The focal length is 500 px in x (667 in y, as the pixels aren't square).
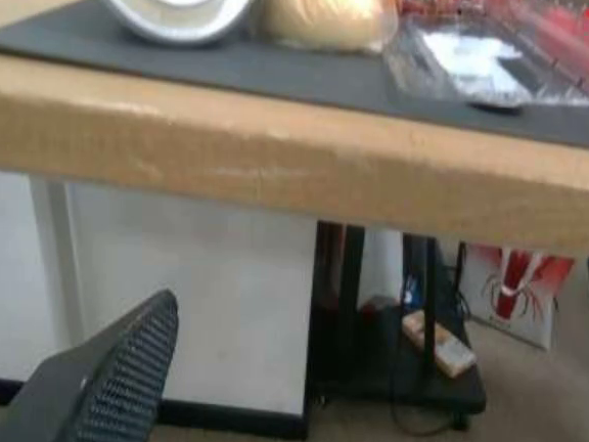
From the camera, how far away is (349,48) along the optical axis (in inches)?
10.38

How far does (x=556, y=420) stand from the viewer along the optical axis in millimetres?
1162

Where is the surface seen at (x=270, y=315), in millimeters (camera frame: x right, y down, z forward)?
(-42, 139, 968)

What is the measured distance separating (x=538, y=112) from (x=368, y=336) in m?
1.037

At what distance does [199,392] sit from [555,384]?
36.26 inches

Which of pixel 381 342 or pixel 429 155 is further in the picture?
pixel 381 342

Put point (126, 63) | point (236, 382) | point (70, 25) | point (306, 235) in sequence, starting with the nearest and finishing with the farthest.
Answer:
point (126, 63) < point (70, 25) < point (306, 235) < point (236, 382)

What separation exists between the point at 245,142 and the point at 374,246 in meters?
0.999

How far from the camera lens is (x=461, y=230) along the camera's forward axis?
172 mm

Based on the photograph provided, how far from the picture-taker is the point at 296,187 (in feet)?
0.571

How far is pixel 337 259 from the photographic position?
3.976 feet

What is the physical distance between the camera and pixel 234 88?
7.91 inches

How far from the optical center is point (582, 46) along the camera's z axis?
0.259 metres

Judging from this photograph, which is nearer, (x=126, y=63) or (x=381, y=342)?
(x=126, y=63)

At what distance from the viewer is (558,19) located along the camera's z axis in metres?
0.295

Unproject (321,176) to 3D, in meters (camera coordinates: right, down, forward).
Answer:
(0.010, -0.011, 0.172)

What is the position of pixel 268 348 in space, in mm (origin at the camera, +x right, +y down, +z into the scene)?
(-47, 191, 994)

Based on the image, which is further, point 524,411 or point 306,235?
point 524,411

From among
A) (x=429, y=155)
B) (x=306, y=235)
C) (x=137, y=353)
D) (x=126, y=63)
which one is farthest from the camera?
(x=306, y=235)

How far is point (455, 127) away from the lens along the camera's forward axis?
196 mm

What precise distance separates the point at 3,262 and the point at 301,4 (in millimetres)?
905

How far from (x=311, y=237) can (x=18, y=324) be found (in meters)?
0.590

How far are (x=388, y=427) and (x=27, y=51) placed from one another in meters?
1.031
